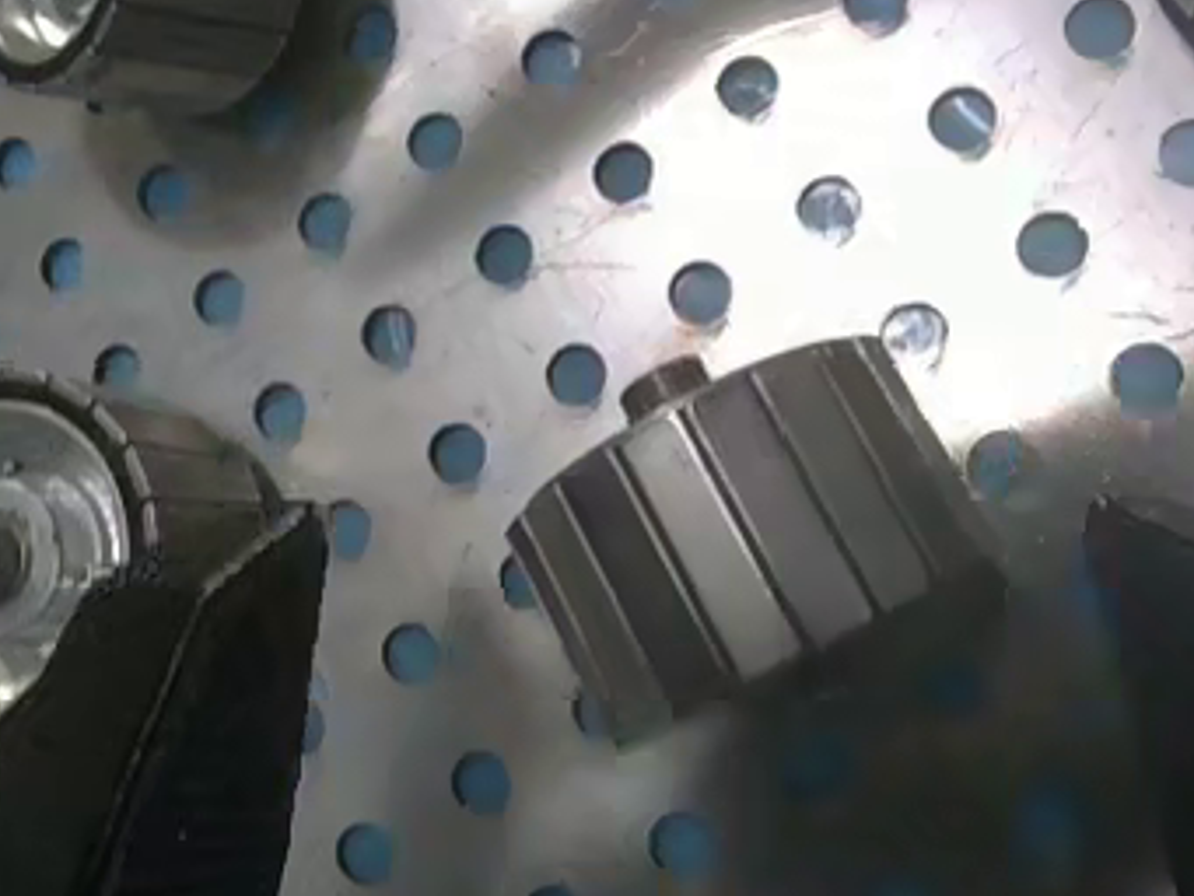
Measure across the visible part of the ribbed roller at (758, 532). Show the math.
Real span ≈ 3.5 cm
Edge pixels: (557, 633), (939, 442)
Span in the image = √((939 − 557)² + (633 − 442)²) = 427 px
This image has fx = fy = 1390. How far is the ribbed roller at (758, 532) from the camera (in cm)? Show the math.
Depth = focal length × real span ÷ span in the image = 1390 × 3.5 ÷ 427 = 11.4 cm
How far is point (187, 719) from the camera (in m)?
0.073
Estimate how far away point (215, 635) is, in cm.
7.9
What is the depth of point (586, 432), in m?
0.139
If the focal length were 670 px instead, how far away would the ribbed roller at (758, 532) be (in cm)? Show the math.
Depth = focal length × real span ÷ span in the image = 670 × 3.5 ÷ 427 = 5.5 cm
